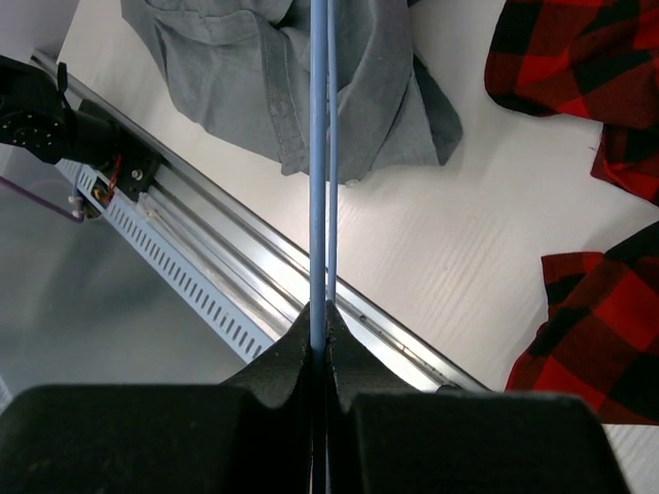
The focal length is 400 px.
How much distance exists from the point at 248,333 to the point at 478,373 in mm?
223

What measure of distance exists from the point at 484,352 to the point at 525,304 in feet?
0.157

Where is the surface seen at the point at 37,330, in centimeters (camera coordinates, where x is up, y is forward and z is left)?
(-12.2, 60.2, 44.1)

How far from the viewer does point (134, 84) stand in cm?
53.7

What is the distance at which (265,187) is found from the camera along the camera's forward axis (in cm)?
41.7

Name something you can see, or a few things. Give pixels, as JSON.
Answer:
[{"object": "shirt", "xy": [257, 72]}]

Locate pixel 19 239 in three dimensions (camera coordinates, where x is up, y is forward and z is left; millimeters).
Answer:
(18, 650, 506)

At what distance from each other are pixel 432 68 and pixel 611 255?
203 millimetres

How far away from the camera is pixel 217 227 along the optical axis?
44.3 cm

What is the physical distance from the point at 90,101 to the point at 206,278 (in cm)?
34.2

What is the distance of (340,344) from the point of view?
0.328ft

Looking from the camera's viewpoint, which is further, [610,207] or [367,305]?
[367,305]

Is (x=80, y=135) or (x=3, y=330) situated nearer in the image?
(x=80, y=135)

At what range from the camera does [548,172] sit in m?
0.293

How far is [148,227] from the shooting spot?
19.58 inches

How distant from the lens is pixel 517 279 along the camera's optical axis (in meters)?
0.299

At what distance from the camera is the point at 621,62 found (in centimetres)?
25.2
